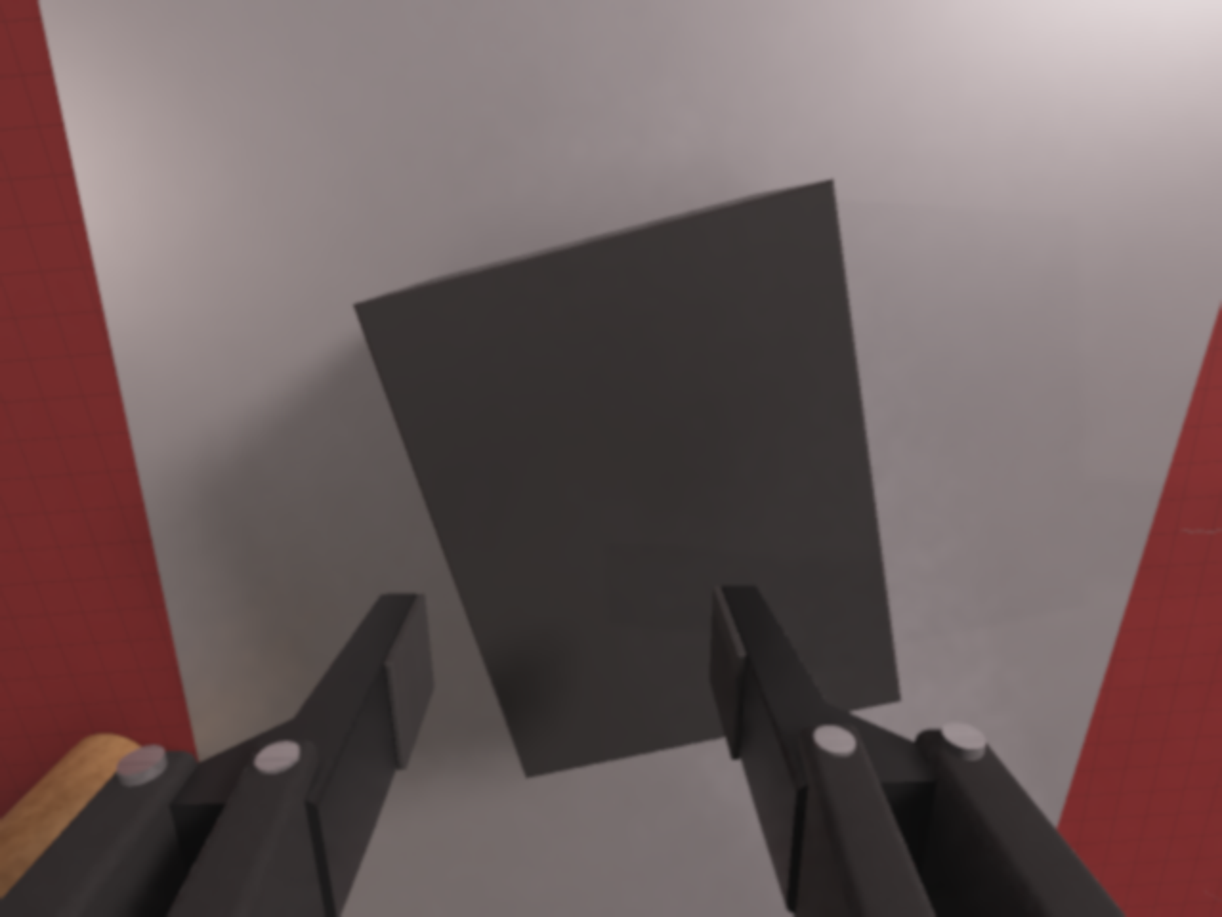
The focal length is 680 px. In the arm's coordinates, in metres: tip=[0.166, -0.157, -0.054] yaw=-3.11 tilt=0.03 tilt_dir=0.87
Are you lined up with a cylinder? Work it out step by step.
Cylinder: at (56, 803)
Where the gripper would land: (577, 560)
Error right in the picture ≈ -0.171 m
Error up in the picture ≈ -0.106 m
Picture right, in the arm's axes = (cos(yaw), sin(yaw)) = (cos(-3.11), sin(-3.11)) = (-1.000, -0.032)
Picture up, in the arm's axes = (-sin(yaw), cos(yaw)) = (0.032, -1.000)
Move = error right × picture right + error up × picture up = -0.171 × (-1.000, -0.032) + (-0.106) × (0.032, -1.000) = (0.168, 0.111) m
Goal = tip + move = (0.166, -0.157) + (0.168, 0.111) = (0.334, -0.046) m
Length of the move = √(0.168² + 0.111²) = 0.201 m
Lined up (within 0.02 m)? 0.201 ≥ 0.02, so no
